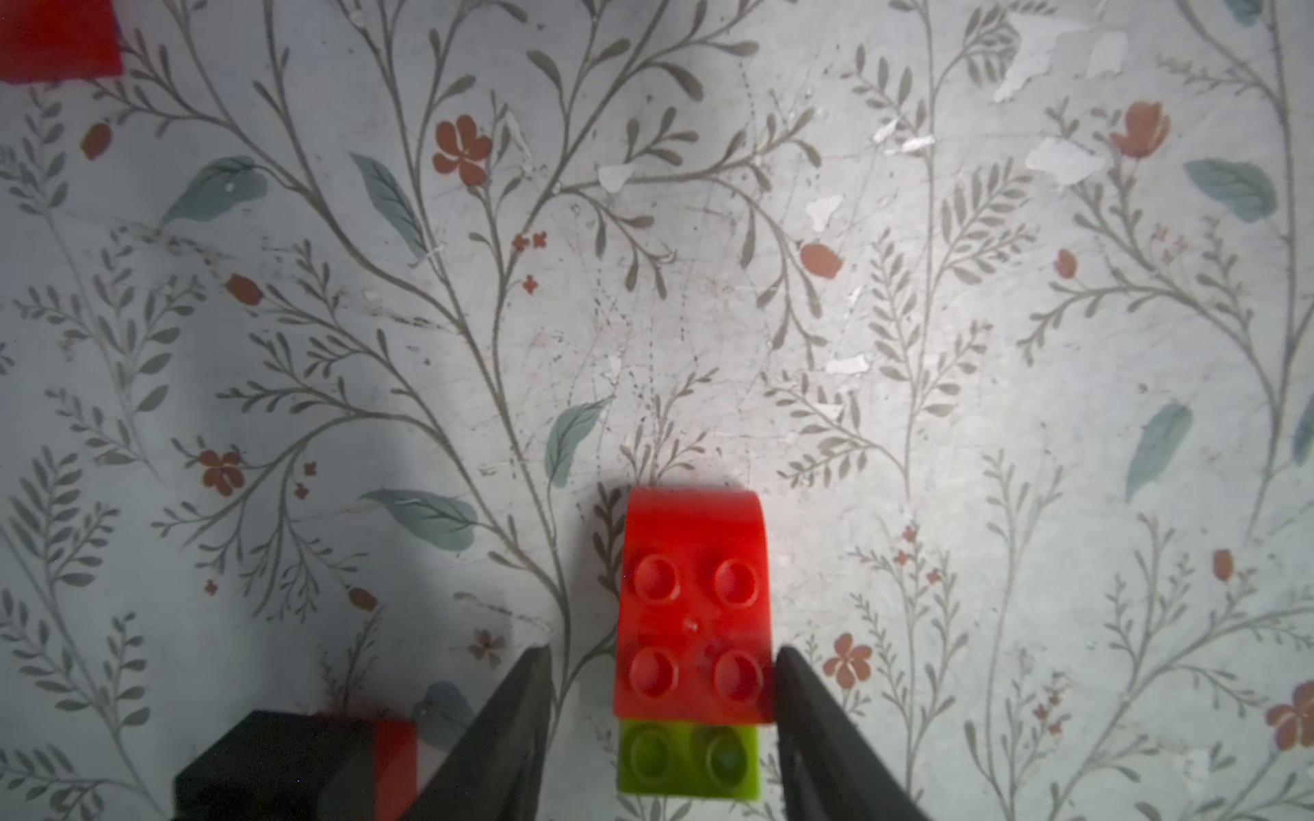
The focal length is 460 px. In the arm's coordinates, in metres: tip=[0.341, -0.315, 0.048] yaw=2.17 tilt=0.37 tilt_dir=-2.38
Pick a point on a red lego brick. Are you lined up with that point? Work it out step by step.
Red lego brick: pixel (693, 605)
Spot straight below the gripper: (656, 668)
Error right in the picture ≈ 0.007 m
Error up in the picture ≈ 0.012 m
Picture right, in the arm's axes = (cos(yaw), sin(yaw)) = (cos(2.17), sin(2.17)) = (-0.564, 0.826)
Picture up, in the arm's axes = (-sin(yaw), cos(yaw)) = (-0.826, -0.564)
Move = error right · picture right + error up · picture up = 0.007 · (-0.564, 0.826) + 0.012 · (-0.826, -0.564) = (-0.014, -0.001) m
New position = tip + move = (0.341, -0.315) + (-0.014, -0.001) = (0.327, -0.316) m
Distance to move = √((-0.014)² + (-0.001)²) = 0.014 m
Lined up (within 0.02 m)? 0.014 < 0.02, so yes
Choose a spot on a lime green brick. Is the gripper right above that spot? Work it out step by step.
Lime green brick: pixel (687, 757)
Spot straight below the gripper: (656, 668)
Error right in the picture ≈ 0.006 m
Error up in the picture ≈ -0.016 m
Picture right, in the arm's axes = (cos(yaw), sin(yaw)) = (cos(2.17), sin(2.17)) = (-0.564, 0.826)
Picture up, in the arm's axes = (-sin(yaw), cos(yaw)) = (-0.826, -0.564)
Move = error right · picture right + error up · picture up = 0.006 · (-0.564, 0.826) + (-0.016) · (-0.826, -0.564) = (0.010, 0.014) m
New position = tip + move = (0.341, -0.315) + (0.010, 0.014) = (0.351, -0.301) m
Distance to move = √(0.010² + 0.014²) = 0.017 m
Lined up (within 0.02 m)? 0.017 < 0.02, so yes
